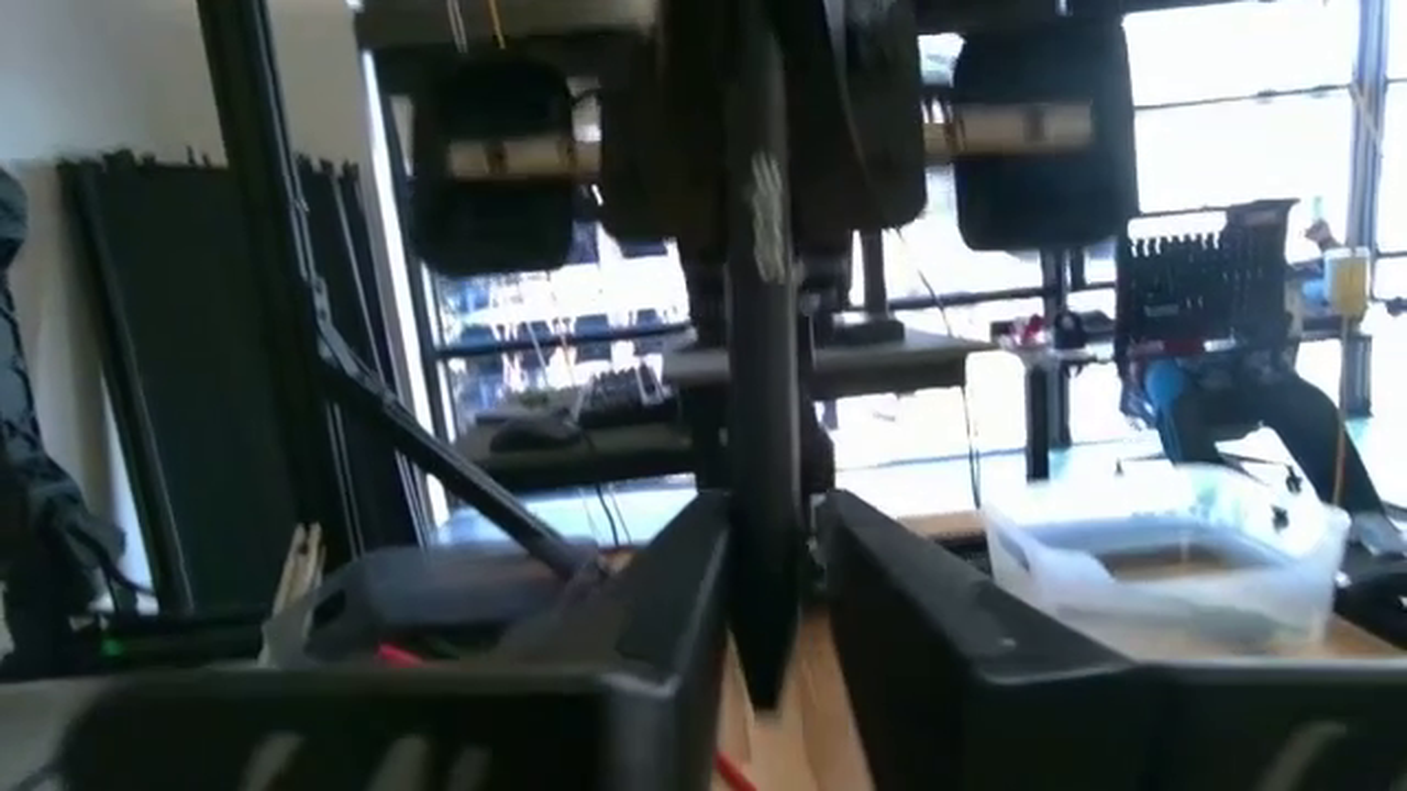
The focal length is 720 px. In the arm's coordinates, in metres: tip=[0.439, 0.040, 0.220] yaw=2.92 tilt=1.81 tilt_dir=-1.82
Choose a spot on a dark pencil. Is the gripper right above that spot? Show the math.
Dark pencil: at (763, 420)
Going straight down, the gripper lands at: (785, 517)
Offset right in the picture ≈ -0.003 m
Offset up in the picture ≈ -0.007 m (measured parallel to the ground, though from here the point appears above the landing spot)
Picture right, in the arm's axes = (cos(yaw), sin(yaw)) = (cos(2.92), sin(2.92)) = (-0.976, 0.220)
Picture up, in the arm's axes = (-sin(yaw), cos(yaw)) = (-0.220, -0.976)
Move = offset right * picture right + offset up * picture up = -0.003 * (-0.976, 0.220) + (-0.007) * (-0.220, -0.976) = (0.004, 0.006) m
Target = tip + move = (0.439, 0.040) + (0.004, 0.006) = (0.443, 0.046) m
Length of the move = sqrt(0.004^2 + 0.006^2) = 0.007 m
Lined up (within 0.02 m)? 0.007 < 0.02, so yes
